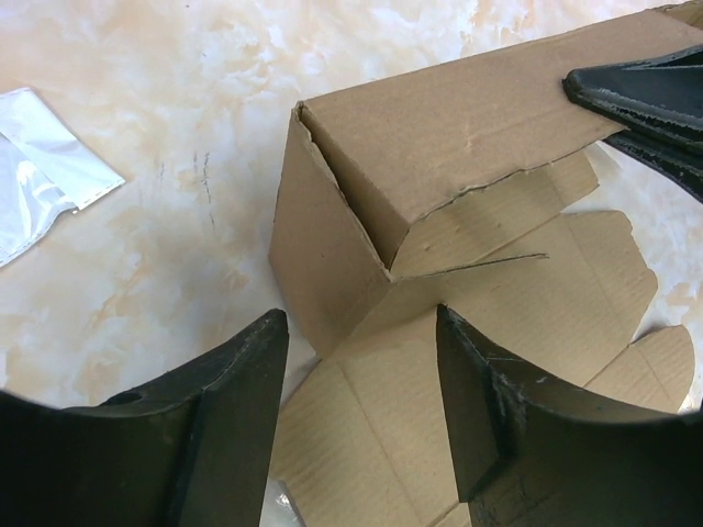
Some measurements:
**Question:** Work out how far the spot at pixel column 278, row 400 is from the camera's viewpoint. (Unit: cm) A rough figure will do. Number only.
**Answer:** 13

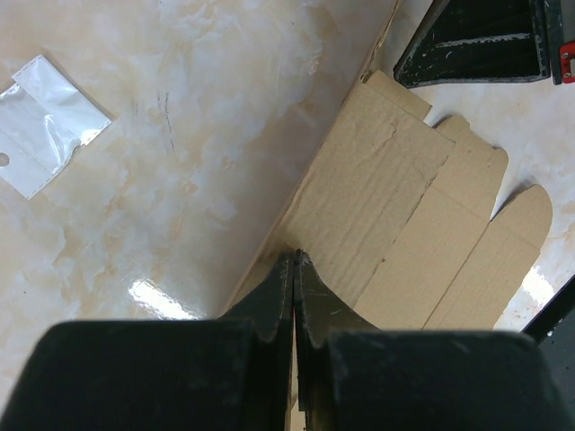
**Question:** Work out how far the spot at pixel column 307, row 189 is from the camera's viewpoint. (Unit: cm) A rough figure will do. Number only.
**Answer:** 15

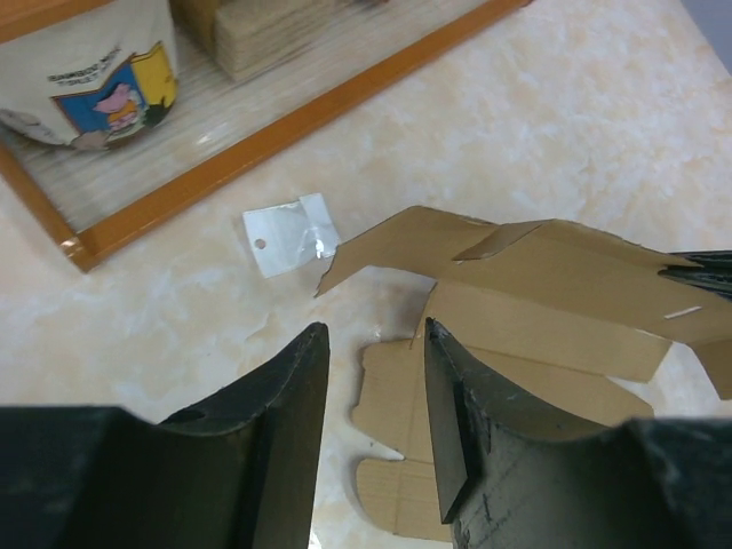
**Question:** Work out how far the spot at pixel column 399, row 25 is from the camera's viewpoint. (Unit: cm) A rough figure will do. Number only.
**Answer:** 42

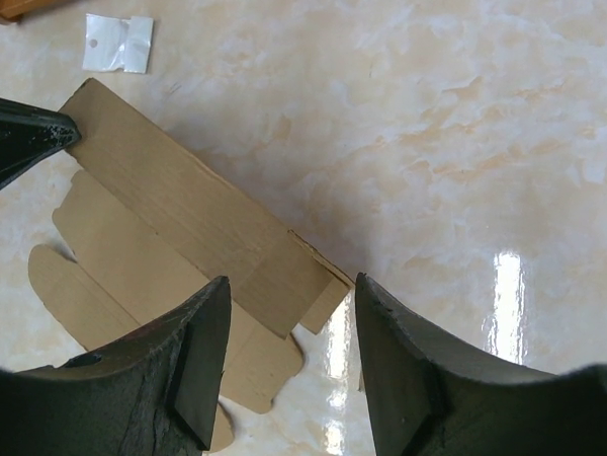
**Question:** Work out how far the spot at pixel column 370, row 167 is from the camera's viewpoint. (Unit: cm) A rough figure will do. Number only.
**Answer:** 30

